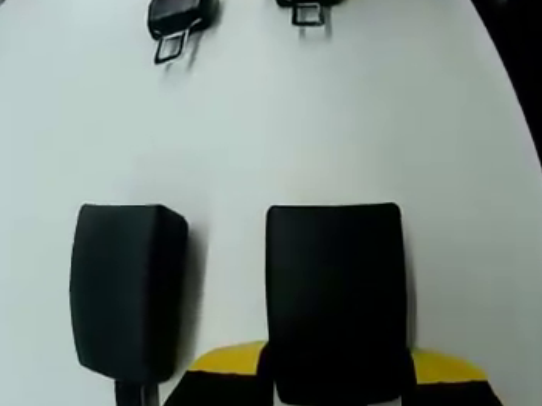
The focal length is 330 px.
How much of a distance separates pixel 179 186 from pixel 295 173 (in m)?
0.058

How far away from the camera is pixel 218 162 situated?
161mm

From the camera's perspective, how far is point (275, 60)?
7.19 inches

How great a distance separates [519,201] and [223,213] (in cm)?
14.7

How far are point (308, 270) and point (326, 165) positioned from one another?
2.56 inches

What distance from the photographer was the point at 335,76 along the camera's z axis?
172 mm

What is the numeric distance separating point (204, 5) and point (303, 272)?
19.6 centimetres

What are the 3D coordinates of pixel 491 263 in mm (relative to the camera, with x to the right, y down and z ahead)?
(99, 29, 122)

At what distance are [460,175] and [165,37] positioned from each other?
20.9cm

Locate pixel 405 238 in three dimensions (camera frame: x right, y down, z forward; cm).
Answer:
(5.8, 1.6, 13.4)

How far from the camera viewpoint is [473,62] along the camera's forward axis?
0.545ft

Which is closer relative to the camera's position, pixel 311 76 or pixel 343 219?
pixel 343 219

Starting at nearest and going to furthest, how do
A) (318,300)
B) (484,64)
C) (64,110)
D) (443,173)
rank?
(318,300)
(443,173)
(484,64)
(64,110)

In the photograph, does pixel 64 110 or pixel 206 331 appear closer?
pixel 206 331

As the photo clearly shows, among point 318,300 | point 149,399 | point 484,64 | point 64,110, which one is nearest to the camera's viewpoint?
point 318,300

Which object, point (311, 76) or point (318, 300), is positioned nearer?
point (318, 300)

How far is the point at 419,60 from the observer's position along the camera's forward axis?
0.171 m

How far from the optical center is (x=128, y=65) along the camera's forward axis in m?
0.203

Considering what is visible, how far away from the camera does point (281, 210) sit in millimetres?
118

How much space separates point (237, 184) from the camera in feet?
0.507

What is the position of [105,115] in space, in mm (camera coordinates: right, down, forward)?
(-109, -54, 187)

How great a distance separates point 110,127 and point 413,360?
0.644ft

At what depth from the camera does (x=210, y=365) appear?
0.304ft
